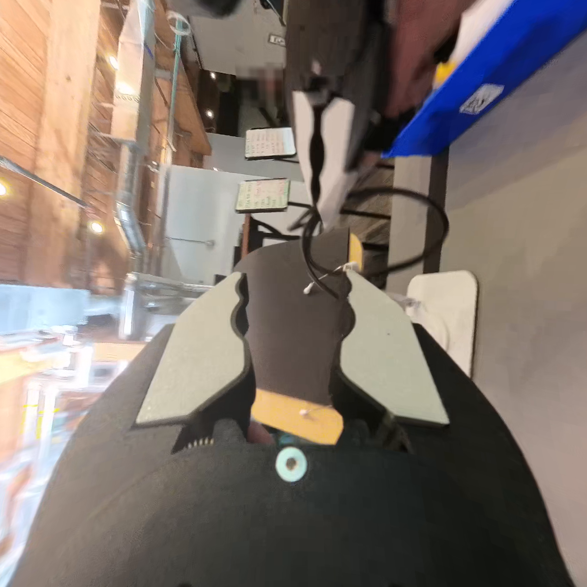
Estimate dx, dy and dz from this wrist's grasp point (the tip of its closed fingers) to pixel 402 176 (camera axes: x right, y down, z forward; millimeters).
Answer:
(256, -264, 435)

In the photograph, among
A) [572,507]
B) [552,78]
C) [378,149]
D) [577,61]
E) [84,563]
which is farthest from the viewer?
[552,78]

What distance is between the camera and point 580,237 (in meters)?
0.241

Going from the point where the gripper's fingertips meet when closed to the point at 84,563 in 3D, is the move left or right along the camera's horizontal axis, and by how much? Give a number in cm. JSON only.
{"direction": "left", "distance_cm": 3.3}

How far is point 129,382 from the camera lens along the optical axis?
0.069m

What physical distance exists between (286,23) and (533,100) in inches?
12.78

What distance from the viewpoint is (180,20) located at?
12.969ft

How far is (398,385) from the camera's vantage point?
0.068m

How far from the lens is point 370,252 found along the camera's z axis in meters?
2.477

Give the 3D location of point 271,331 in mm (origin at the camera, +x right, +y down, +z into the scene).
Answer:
(-42, 75, 479)

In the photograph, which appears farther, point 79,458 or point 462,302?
point 462,302

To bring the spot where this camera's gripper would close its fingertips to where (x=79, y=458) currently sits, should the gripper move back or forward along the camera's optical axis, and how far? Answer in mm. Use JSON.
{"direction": "back", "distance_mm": 90}

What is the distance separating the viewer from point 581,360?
0.766ft

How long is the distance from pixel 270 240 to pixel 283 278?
13.768 ft

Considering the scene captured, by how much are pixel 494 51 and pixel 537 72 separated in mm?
76

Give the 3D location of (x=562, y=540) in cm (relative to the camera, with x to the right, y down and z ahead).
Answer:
(25.8, 23.7, 23.6)

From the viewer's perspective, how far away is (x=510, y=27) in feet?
0.794

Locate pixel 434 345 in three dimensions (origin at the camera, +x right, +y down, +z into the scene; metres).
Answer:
(0.047, 0.017, 0.081)

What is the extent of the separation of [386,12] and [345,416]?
0.612ft

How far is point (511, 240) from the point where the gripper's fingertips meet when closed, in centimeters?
32.4

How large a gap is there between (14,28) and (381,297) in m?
4.100

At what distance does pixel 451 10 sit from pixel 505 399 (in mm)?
372

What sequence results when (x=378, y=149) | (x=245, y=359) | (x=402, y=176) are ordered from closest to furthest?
1. (x=245, y=359)
2. (x=378, y=149)
3. (x=402, y=176)

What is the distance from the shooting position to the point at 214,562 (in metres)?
0.038

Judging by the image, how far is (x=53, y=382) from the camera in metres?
2.231

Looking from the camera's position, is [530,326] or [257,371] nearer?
[530,326]
